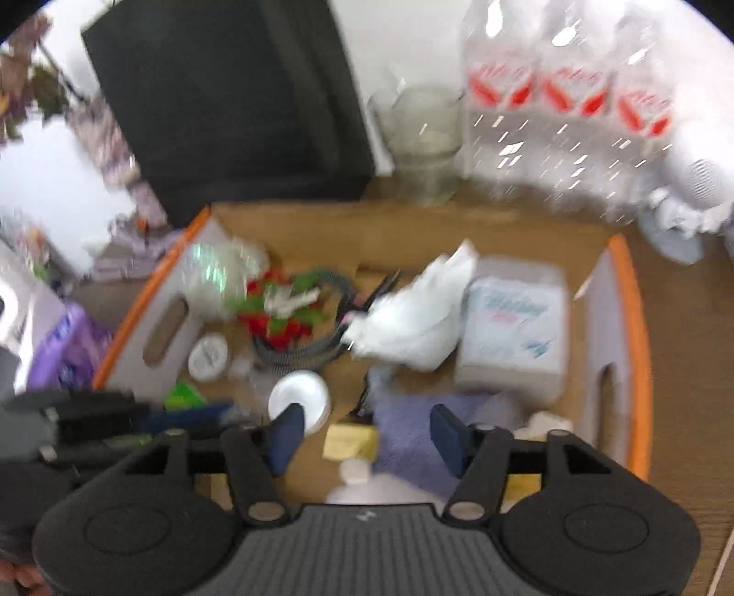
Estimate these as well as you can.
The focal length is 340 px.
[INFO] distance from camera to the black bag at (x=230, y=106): 224 millimetres
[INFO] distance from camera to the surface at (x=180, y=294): 250 millimetres
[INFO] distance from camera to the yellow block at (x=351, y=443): 184 millimetres
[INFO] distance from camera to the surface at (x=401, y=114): 276 millimetres
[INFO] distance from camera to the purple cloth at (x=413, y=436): 185 millimetres
